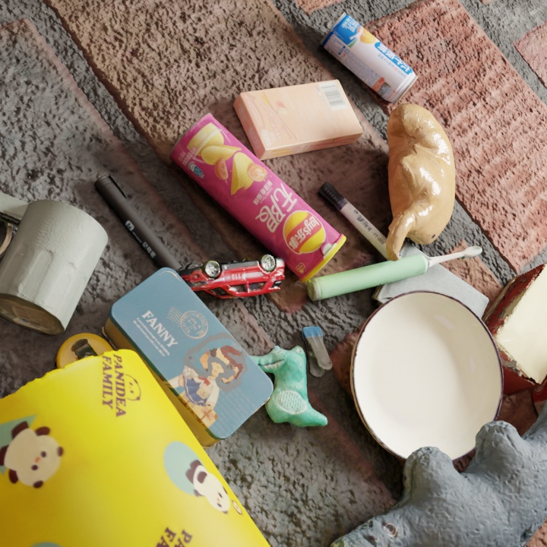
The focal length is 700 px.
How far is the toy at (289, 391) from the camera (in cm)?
73.8
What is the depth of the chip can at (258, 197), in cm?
78.9
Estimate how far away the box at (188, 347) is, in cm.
69.2
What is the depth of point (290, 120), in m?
0.876
